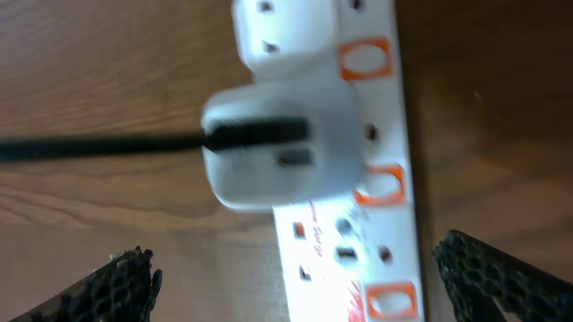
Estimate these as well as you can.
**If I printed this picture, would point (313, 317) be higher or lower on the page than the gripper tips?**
lower

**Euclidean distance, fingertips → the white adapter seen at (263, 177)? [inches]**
1.4 inches

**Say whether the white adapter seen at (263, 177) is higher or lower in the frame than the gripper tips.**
higher

